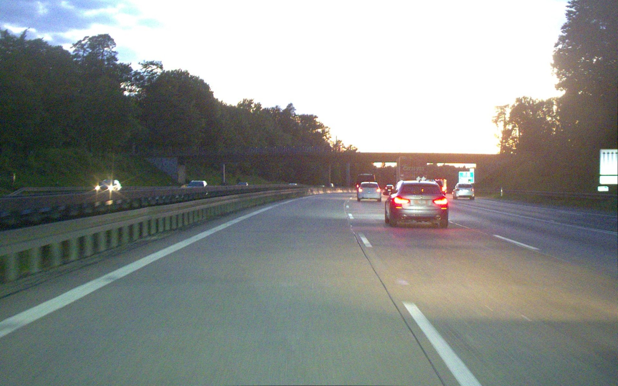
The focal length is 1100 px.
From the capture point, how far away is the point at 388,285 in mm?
15345

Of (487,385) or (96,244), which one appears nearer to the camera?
(487,385)

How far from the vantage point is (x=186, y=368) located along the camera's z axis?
8.62 metres

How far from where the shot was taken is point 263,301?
13.3 m

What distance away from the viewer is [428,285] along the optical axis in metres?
15.3

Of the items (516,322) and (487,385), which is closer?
(487,385)

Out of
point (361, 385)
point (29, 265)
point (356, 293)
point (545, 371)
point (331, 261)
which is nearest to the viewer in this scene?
point (361, 385)

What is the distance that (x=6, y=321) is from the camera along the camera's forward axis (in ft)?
36.6

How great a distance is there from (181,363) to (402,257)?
482 inches

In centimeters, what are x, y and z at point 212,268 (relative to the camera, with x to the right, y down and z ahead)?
(-153, 128, 1789)

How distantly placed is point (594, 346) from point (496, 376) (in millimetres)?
2139

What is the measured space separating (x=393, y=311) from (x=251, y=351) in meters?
3.39

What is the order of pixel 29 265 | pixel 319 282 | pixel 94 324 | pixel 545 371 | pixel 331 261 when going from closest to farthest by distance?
1. pixel 545 371
2. pixel 94 324
3. pixel 319 282
4. pixel 29 265
5. pixel 331 261

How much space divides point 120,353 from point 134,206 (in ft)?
53.4

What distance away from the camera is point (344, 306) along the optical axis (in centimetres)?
1285

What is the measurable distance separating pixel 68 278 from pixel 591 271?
844 centimetres

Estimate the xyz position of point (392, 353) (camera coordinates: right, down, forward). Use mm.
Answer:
(730, 1400, 9446)

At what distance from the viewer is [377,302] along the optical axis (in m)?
13.4

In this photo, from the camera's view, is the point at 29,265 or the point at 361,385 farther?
the point at 29,265

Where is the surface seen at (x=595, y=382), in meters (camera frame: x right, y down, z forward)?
(2.15, 1.43, 8.22)

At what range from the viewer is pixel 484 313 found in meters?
12.5

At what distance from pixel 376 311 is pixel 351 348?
2.77m

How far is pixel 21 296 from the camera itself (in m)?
13.4
